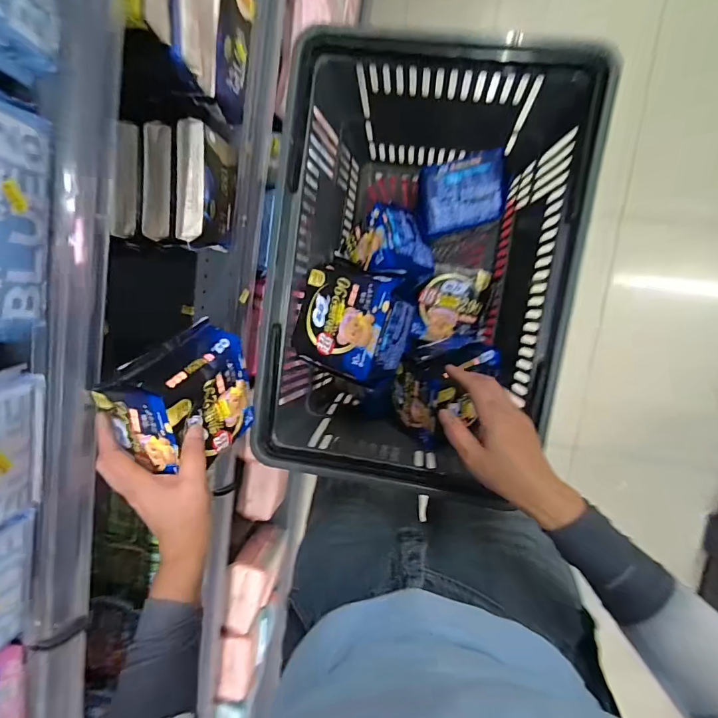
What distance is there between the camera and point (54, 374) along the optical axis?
0.356 meters

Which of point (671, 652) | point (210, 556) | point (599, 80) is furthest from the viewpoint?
point (210, 556)

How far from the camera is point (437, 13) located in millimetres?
1048

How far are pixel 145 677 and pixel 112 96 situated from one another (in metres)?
0.468

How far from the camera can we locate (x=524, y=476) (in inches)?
13.87

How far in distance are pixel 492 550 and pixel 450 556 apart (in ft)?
0.195

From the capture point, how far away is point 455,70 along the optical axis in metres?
0.440

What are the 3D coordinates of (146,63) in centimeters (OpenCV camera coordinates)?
(-29.6, -41.2, 58.8)

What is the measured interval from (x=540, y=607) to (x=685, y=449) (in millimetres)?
940

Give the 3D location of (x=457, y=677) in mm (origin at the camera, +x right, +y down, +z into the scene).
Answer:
(63, 204, 270)

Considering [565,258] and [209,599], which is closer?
[565,258]

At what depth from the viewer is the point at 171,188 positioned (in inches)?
22.21

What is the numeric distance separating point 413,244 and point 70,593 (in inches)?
21.03

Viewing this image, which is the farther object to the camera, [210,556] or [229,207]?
[210,556]

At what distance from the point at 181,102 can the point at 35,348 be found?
0.465 metres

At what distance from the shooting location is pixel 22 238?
301mm

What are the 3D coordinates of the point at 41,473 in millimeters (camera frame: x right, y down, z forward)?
(-270, 97, 359)

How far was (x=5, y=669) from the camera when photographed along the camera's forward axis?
366 mm

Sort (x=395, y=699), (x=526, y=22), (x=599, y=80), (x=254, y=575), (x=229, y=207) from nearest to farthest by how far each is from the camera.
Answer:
(x=395, y=699)
(x=599, y=80)
(x=229, y=207)
(x=254, y=575)
(x=526, y=22)

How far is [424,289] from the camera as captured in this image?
0.594 m

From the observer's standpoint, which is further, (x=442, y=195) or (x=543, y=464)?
(x=442, y=195)

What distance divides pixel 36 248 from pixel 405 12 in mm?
1163

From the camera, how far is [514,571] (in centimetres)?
44.4
